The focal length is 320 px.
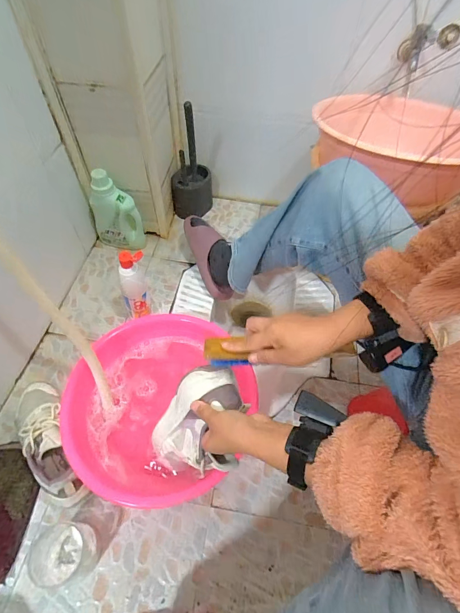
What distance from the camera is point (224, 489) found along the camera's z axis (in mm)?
633

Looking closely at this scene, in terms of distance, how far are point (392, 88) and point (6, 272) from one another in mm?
1082

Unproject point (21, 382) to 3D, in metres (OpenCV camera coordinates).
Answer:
(-0.475, 0.172, 0.732)

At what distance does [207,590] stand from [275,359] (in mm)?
436

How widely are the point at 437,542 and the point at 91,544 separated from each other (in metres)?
0.526

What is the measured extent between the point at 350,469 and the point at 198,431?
0.775 feet

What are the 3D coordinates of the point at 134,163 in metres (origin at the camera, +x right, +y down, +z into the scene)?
(-0.257, -0.386, 0.868)

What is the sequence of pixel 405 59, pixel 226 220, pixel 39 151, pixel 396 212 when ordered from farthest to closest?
1. pixel 226 220
2. pixel 39 151
3. pixel 405 59
4. pixel 396 212

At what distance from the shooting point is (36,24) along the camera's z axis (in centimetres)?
60.3

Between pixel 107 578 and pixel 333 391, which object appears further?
pixel 333 391

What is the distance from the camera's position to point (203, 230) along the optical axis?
0.902 m

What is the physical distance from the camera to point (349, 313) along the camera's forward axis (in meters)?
0.405

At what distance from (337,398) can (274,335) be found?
42.9cm

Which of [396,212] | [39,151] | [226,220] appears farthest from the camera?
[226,220]

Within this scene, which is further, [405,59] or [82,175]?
[82,175]

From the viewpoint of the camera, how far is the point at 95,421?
0.626m

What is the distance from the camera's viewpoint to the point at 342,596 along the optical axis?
258 millimetres

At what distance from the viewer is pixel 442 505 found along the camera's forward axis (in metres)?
0.256

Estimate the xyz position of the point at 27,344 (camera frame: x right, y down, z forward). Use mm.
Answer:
(-481, 90, 763)

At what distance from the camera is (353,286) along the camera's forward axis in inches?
21.22

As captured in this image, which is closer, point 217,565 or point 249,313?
point 217,565

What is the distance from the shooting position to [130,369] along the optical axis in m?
0.704

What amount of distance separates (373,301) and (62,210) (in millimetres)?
858
